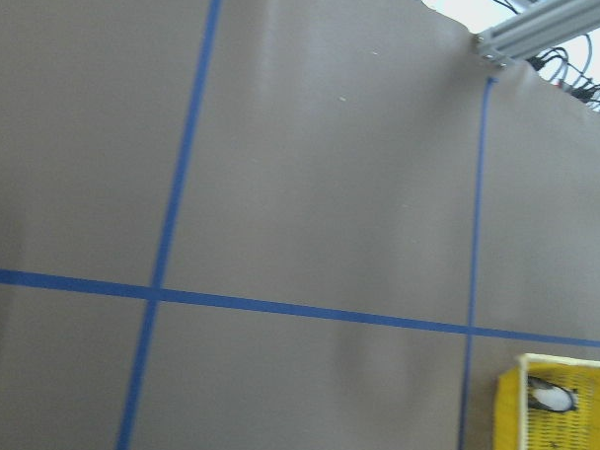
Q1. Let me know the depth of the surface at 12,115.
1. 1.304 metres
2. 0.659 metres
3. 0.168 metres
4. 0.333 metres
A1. 4

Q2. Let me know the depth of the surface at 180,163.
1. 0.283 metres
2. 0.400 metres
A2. 2

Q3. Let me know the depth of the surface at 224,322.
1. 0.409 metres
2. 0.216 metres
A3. 1

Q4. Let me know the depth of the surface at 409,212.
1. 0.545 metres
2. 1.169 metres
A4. 1

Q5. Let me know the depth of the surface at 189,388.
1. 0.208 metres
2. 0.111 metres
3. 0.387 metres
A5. 3

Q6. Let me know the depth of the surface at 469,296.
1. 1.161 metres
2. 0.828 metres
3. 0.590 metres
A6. 3

